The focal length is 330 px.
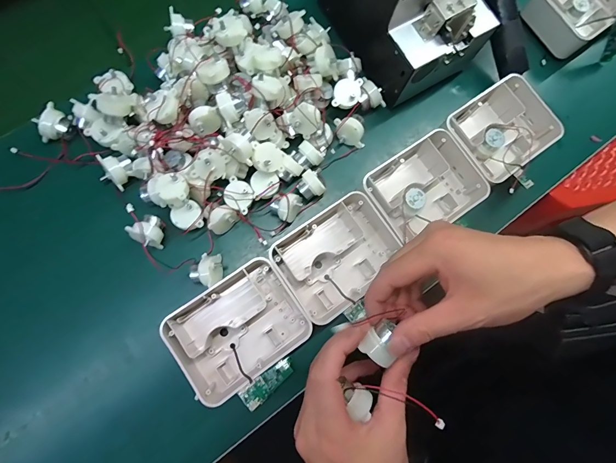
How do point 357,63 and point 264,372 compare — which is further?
point 357,63

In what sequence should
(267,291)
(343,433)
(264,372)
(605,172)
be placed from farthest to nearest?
(605,172), (267,291), (264,372), (343,433)

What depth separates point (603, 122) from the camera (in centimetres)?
44.6

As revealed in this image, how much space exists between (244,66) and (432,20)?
0.211 meters

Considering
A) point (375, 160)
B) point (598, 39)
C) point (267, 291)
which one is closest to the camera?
point (267, 291)

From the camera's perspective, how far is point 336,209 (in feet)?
1.309

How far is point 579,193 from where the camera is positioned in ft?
2.290

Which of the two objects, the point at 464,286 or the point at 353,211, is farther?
the point at 353,211

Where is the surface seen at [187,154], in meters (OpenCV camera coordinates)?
(-0.138, -0.088, 0.378)

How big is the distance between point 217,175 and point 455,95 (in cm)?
32.7

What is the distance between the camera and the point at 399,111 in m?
0.429

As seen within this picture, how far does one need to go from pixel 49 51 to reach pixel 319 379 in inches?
25.99

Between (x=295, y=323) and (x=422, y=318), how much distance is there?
0.169 metres

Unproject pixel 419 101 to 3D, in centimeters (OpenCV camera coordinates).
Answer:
(14.5, -17.0, 43.0)

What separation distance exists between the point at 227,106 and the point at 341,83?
14.4 centimetres

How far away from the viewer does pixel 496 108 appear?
0.433 m

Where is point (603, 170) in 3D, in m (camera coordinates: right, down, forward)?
(0.648, -0.134, 0.724)

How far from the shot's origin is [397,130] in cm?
42.8

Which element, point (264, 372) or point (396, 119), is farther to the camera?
point (396, 119)

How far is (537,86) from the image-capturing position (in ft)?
1.563

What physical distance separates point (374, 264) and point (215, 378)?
8.45 inches

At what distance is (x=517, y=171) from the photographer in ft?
1.262

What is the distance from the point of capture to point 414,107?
0.430 meters
